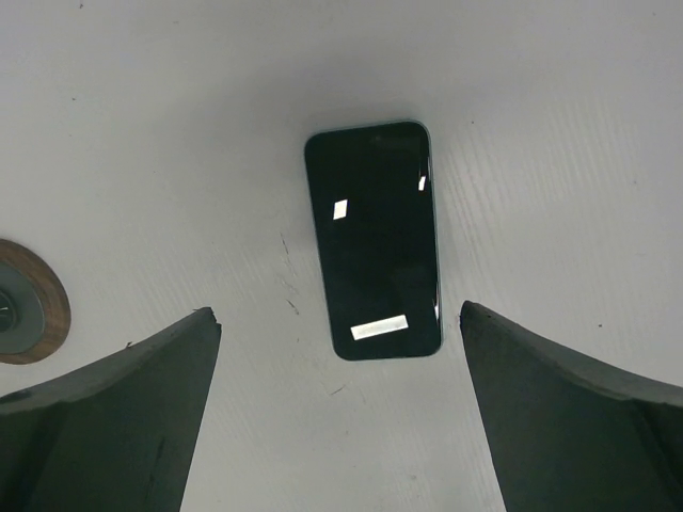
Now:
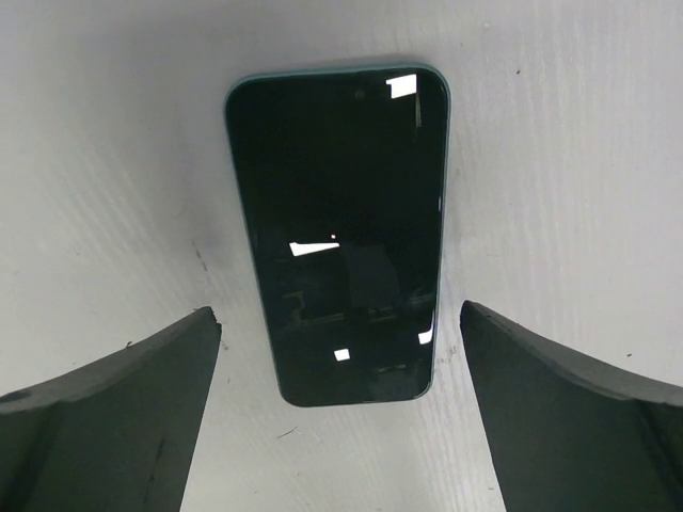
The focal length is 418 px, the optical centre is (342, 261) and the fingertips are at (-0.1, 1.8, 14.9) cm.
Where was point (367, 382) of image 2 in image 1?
[396, 338]
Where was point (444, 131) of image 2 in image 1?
[429, 160]
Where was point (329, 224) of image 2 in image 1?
[364, 219]
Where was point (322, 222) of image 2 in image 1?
[360, 217]
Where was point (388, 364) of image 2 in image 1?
[411, 323]
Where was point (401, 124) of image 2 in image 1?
[405, 165]
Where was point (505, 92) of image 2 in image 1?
[465, 136]
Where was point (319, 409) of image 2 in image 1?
[362, 363]
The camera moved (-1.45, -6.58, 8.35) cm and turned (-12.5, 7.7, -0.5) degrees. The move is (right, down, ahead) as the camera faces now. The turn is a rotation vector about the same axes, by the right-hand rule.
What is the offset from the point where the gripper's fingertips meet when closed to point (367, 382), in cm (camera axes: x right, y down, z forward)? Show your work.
In image 1: (396, 338)
Lens distortion: small
Without the rotation = (396, 338) rotated by (12.5, -7.7, 0.5) degrees = (339, 246)
Shift in y = 246 - 382 = -136 px
Pixels from centre = 246 - 261 = -15 px
Depth = (focal length * move down - pixels from centre * move ahead) / shift = (418 * (-6.58) - (-15) * 8.35) / (-136) = (-2750.44 - (-125.25)) / (-136) = -2625.19 / (-136) = 19.3 cm
Right of the camera = (x - centre x) * depth / focal length = (367 - 342) * 19.3 / 418 = 1.2 cm
Down from the camera = (y - centre y) * depth / focal length = (382 - 261) * 19.3 / 418 = 5.6 cm
Offset = (right, down, depth) - fingertips = (1.2, 5.6, 19.3) - (-0.1, 1.8, 14.9) = (1.3, 3.8, 4.4) cm
Between the fingers? no
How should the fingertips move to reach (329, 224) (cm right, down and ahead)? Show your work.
In image 1: (364, 219)
Lens distortion: small
Without the rotation = (364, 219) rotated by (12.5, -7.7, 0.5) degrees = (308, 123)
Shift in y = 123 - 224 = -101 px
Pixels from centre = 123 - 261 = -138 px
Depth = (focal length * move down - pixels from centre * move ahead) / shift = (418 * (-6.58) - (-138) * 8.35) / (-101) = (-2750.44 - (-1152.3)) / (-101) = -1598.14 / (-101) = 15.8 cm
Right of the camera = (x - centre x) * depth / focal length = (329 - 342) * 15.8 / 418 = -0.5 cm
Down from the camera = (y - centre y) * depth / focal length = (224 - 261) * 15.8 / 418 = -1.4 cm
Offset = (right, down, depth) - fingertips = (-0.5, -1.4, 15.8) - (-0.1, 1.8, 14.9) = (-0.4, -3.2, 0.9) cm
Between the fingers? no
